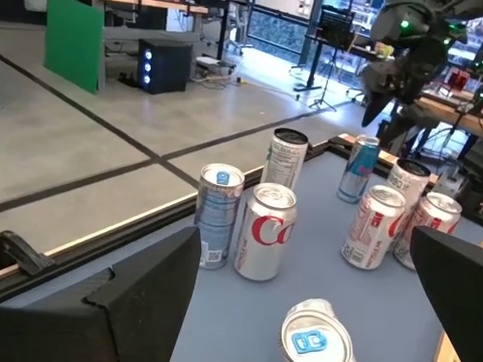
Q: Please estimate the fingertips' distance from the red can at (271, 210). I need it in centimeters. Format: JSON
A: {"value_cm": 27.9}
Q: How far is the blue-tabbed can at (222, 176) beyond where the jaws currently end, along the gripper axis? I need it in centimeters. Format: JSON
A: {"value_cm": 28.2}
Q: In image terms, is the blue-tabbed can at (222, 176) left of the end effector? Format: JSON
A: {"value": true}
